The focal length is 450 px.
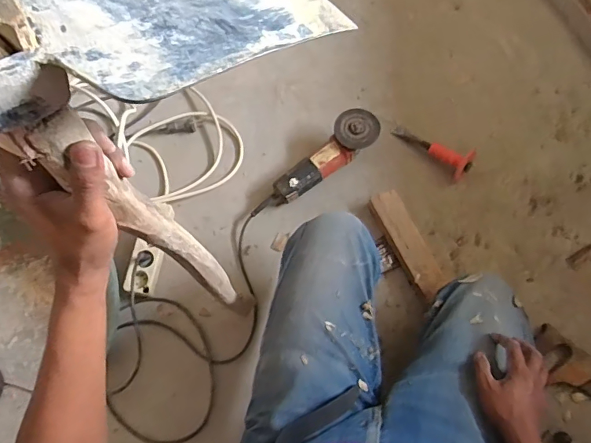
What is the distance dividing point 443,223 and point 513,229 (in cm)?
16.9

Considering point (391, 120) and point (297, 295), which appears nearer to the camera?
point (297, 295)

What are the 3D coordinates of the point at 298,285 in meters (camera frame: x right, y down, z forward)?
(0.005, 0.098, 0.691)

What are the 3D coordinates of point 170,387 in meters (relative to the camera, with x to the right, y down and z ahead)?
(-0.247, 0.327, 0.880)

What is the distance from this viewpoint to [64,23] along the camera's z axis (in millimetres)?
246

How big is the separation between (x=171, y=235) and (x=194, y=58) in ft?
0.803

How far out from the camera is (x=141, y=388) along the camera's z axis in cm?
87.5

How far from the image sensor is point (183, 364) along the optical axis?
888 mm

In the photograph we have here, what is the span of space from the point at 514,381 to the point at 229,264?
0.599 meters

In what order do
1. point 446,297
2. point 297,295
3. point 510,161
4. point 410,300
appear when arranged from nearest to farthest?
point 297,295 < point 446,297 < point 410,300 < point 510,161

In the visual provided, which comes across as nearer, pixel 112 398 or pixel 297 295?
pixel 297 295

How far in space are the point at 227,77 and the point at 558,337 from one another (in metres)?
0.932

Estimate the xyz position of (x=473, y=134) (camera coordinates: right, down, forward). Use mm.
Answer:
(430, -211, 1085)

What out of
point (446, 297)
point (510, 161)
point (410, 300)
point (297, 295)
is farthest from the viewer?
point (510, 161)

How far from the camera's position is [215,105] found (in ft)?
3.612

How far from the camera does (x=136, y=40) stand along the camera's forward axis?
0.247m

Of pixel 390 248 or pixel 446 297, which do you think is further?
pixel 390 248

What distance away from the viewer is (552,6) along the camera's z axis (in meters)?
1.168

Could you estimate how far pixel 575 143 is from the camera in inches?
42.62

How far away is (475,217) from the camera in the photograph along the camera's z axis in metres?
1.011

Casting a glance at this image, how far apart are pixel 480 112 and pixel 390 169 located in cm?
29.6

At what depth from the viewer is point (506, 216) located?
3.348 ft

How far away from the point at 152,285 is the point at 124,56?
0.753 meters
